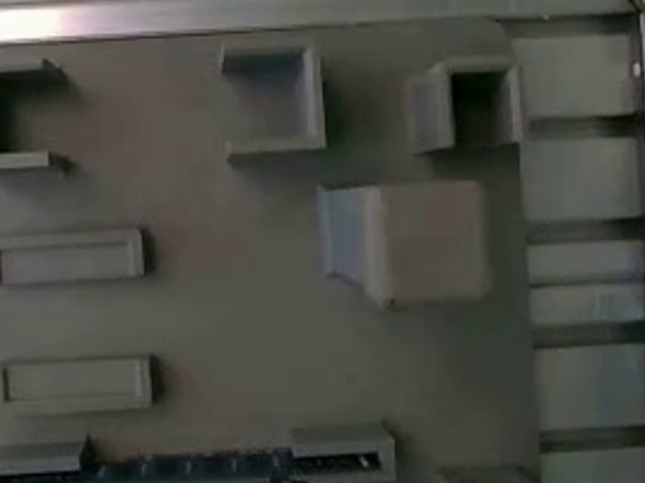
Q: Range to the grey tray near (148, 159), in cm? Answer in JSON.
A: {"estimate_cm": 35.3}
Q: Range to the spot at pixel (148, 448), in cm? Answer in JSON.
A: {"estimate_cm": 35.7}
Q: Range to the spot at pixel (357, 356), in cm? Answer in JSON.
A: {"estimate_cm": 36.7}
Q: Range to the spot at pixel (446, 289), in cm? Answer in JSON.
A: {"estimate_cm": 22.6}
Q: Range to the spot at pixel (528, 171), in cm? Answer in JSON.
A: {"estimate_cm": 37.9}
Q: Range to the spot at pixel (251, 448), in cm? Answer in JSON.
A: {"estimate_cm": 36.2}
